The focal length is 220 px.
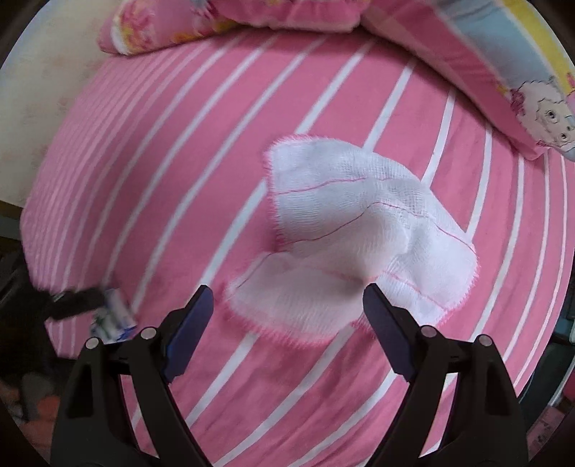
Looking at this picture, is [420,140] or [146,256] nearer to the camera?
[420,140]

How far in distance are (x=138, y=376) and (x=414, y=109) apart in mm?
300

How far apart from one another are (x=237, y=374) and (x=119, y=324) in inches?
6.42

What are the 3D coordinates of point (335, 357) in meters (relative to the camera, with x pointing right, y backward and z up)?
(0.040, -0.161, -0.106)

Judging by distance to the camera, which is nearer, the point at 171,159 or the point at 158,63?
the point at 171,159

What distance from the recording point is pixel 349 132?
195 millimetres

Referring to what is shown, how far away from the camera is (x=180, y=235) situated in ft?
0.665

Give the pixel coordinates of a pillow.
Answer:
(161, 28)

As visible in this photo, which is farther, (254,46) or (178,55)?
(178,55)

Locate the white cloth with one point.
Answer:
(359,230)

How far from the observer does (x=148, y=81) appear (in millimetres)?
282

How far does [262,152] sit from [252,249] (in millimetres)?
93

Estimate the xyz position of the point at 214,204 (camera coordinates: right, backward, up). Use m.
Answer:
(-0.070, -0.202, 0.025)

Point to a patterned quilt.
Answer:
[503,72]

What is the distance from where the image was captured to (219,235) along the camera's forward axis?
19.6 cm

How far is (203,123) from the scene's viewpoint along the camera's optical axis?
0.227m

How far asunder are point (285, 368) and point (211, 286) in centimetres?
9.8

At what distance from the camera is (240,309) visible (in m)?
0.175

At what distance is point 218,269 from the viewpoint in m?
0.190

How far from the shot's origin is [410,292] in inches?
5.47
